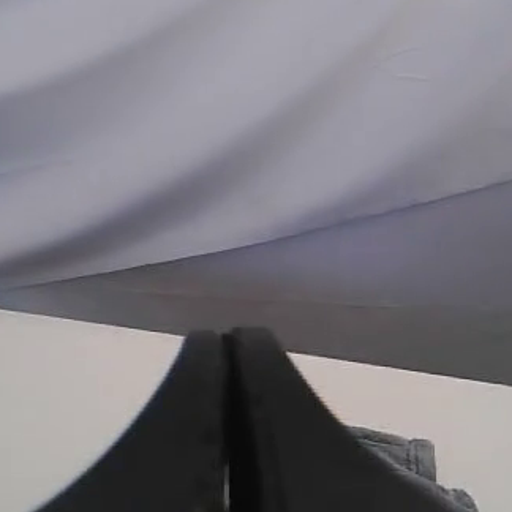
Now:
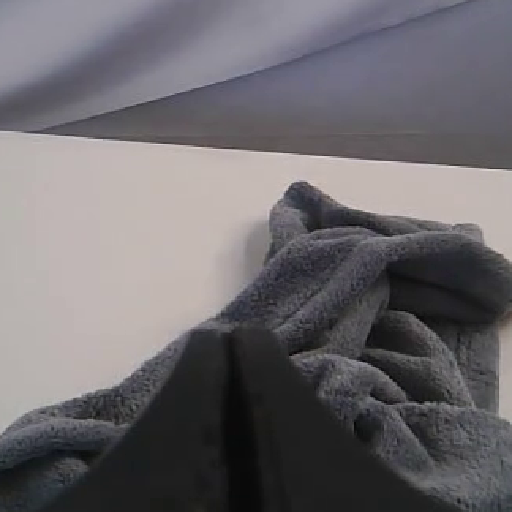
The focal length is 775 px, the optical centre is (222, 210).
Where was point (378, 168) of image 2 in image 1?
[352, 370]
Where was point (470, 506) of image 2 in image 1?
out of view
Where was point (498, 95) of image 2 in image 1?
[471, 279]
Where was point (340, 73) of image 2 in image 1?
[329, 250]
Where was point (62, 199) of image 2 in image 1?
[77, 391]
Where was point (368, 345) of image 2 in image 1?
out of view
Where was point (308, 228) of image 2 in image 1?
hidden
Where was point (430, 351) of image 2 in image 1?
out of view
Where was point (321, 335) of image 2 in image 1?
out of view
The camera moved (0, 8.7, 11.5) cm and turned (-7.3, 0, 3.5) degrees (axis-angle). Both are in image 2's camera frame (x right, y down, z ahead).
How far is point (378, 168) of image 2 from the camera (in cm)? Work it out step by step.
Same point in image 1: (352, 370)
Lens distortion: small
Corrected for the turn = (352, 370) rotated by (7.3, 0, -3.5) degrees = (356, 261)
Disparity in y = 261 - 168 = 93 px
Pixels from centre = 261 - 210 = 51 px
Depth = (focal length × move down - pixels from centre × move ahead) / disparity = (775 × 8.7 - 51 × 11.5) / 93 = (6742.5 - 586.5) / 93 = 6156 / 93 = 66.2 cm
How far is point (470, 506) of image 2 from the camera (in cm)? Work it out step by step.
Same point in image 1: out of view, so can't triangulate
Estimated depth ≈ 26.1 cm
